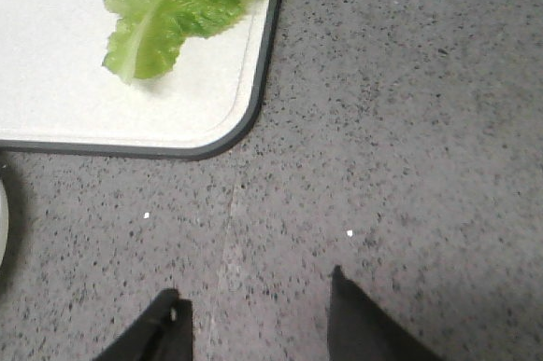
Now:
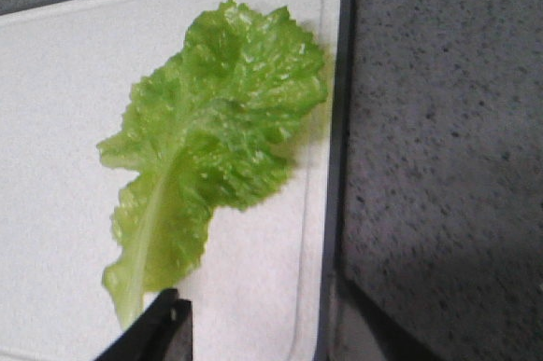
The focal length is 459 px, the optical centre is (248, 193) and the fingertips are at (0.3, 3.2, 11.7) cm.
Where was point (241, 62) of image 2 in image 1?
out of view
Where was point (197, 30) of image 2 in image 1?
out of view
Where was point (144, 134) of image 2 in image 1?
out of view
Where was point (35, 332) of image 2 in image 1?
[35, 117]
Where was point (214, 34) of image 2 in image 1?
out of view
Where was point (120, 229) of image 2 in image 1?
[116, 41]
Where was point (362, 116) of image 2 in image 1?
out of view
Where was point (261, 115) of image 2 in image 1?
out of view
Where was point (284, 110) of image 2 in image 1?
out of view
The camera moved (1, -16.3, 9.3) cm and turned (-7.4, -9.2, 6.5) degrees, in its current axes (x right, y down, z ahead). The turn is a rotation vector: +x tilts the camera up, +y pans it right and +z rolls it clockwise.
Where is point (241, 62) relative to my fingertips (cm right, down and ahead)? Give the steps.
In image 1: out of view, so can't triangulate
Depth by eye ~ 22.9 cm
Right of the camera = (x - centre x) * depth / focal length = (241 - 248) * 22.9 / 459 = -0.3 cm
Down from the camera = (y - centre y) * depth / focal length = (62 - 193) * 22.9 / 459 = -6.5 cm
Offset = (right, down, depth) - fingertips = (-0.3, -6.5, 22.9) - (0.3, 3.2, 11.7) = (-0.6, -9.7, 11.2) cm
If I closed now, would that point be between the fingertips? no
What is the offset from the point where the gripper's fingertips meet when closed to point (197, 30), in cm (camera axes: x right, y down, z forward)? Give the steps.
In image 1: out of view, so can't triangulate
Depth by eye ~ 25.3 cm
Right of the camera = (x - centre x) * depth / focal length = (197 - 248) * 25.3 / 459 = -2.8 cm
Down from the camera = (y - centre y) * depth / focal length = (30 - 193) * 25.3 / 459 = -9.0 cm
Offset = (right, down, depth) - fingertips = (-2.8, -9.0, 25.3) - (0.3, 3.2, 11.7) = (-3.1, -12.2, 13.6) cm
If I closed now, would that point be between the fingertips? no
